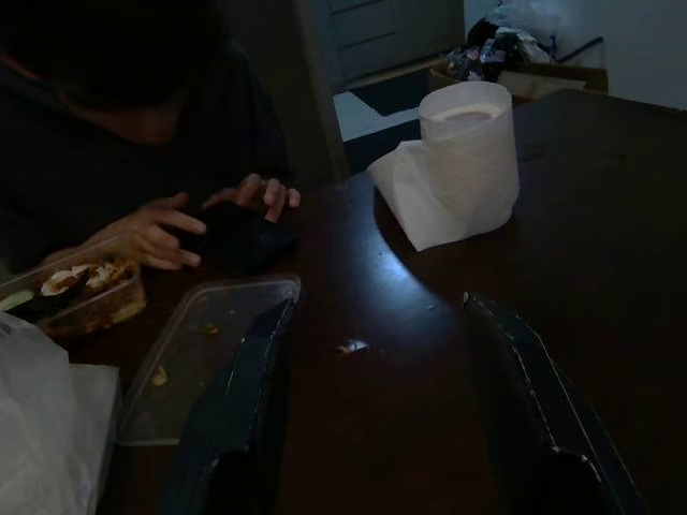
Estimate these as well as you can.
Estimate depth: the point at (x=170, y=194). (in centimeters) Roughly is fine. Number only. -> 58
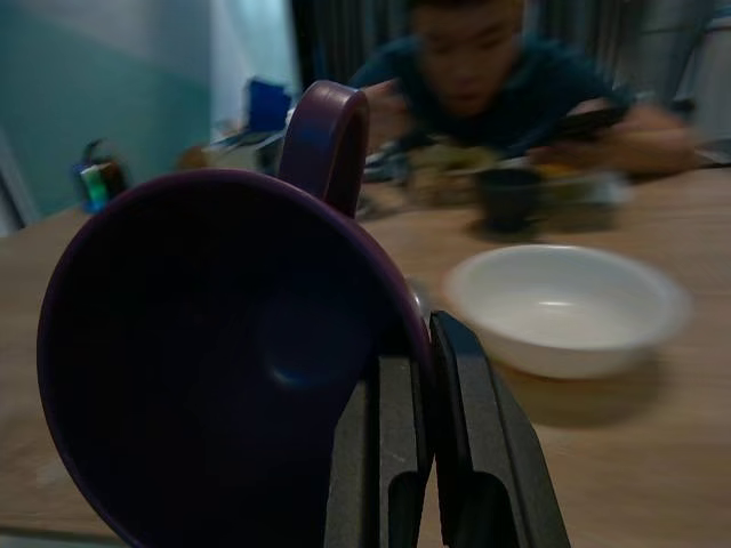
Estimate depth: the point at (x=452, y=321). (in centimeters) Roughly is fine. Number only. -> 10
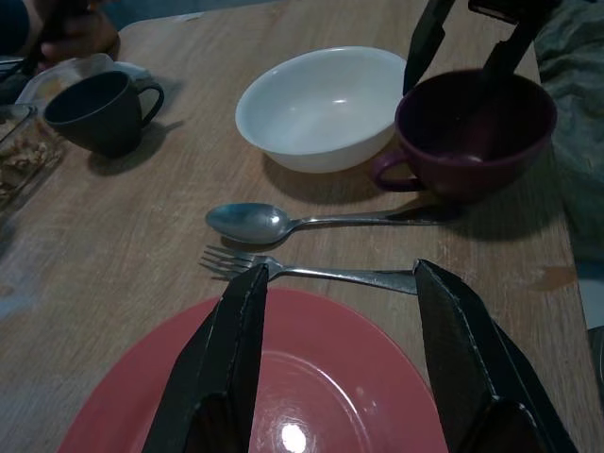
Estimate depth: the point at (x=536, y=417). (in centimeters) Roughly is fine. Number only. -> 6
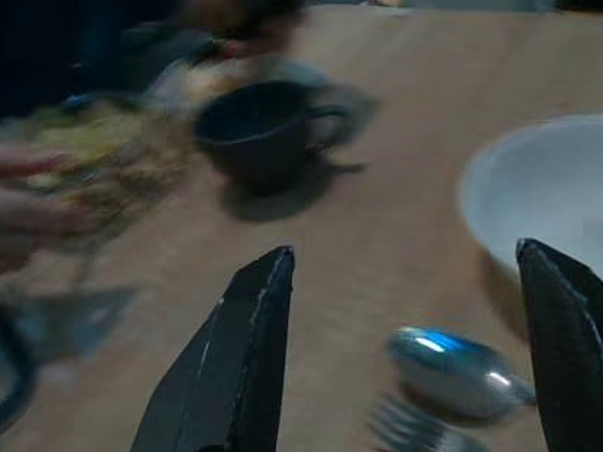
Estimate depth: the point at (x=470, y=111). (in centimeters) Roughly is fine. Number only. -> 48
